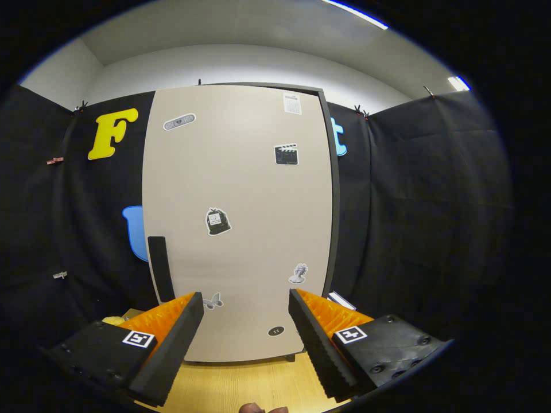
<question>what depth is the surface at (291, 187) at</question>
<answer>349mm</answer>
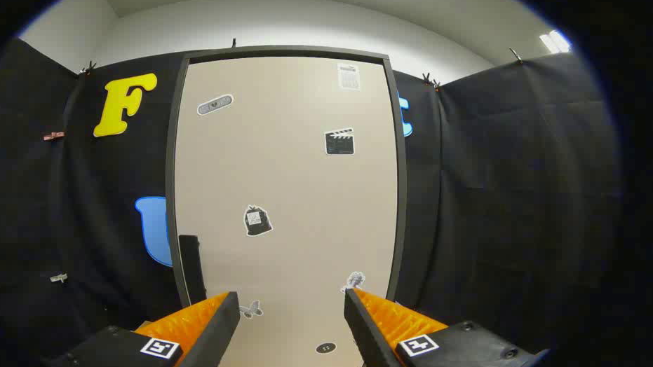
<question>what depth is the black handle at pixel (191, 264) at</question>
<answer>301mm</answer>
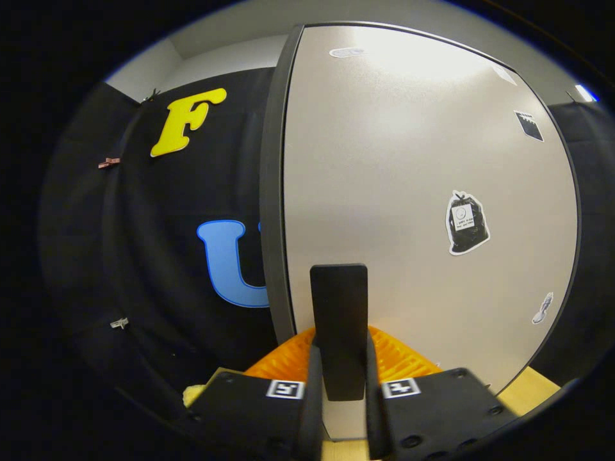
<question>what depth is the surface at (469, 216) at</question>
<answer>137mm</answer>
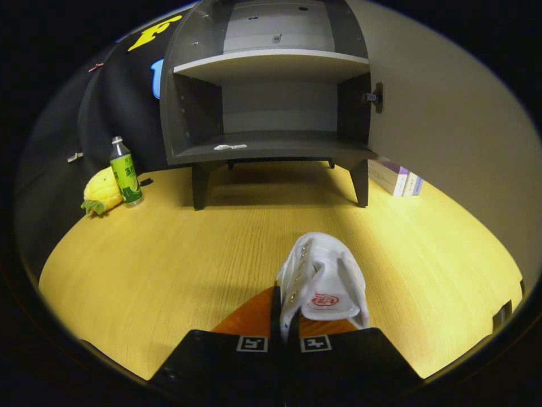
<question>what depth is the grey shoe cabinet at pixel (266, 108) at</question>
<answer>493mm</answer>
